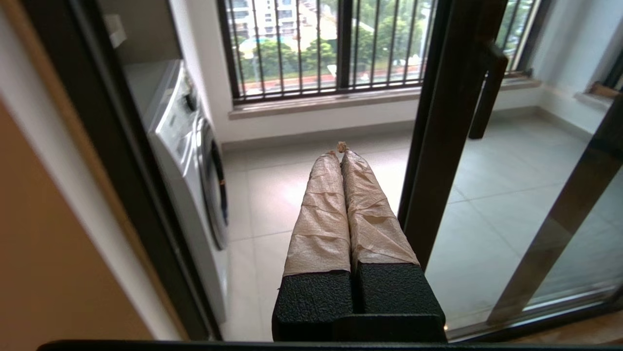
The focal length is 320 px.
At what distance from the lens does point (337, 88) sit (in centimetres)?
209.4

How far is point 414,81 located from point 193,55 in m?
1.44

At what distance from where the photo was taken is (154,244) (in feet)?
1.57

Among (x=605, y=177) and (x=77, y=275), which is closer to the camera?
(x=77, y=275)

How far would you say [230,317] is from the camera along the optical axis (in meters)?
1.22

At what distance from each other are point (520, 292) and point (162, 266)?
3.512ft

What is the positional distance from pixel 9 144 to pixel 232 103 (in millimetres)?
1715

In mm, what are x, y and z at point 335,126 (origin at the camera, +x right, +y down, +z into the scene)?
(149, -360, 2098)

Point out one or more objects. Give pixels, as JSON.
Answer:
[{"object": "short black bar handle", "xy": [488, 87]}]

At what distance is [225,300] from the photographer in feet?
3.69

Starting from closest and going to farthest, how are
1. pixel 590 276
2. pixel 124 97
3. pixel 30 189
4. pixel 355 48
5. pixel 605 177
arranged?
pixel 30 189, pixel 124 97, pixel 605 177, pixel 590 276, pixel 355 48

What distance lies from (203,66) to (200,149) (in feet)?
3.40

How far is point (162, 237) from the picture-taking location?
1.552 ft

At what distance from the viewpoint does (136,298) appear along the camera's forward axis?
1.394ft

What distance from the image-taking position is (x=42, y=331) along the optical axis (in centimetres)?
39.2

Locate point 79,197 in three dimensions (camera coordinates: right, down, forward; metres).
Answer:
(-0.256, 0.019, 0.343)

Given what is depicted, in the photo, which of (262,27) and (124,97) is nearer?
(124,97)

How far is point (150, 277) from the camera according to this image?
494 mm
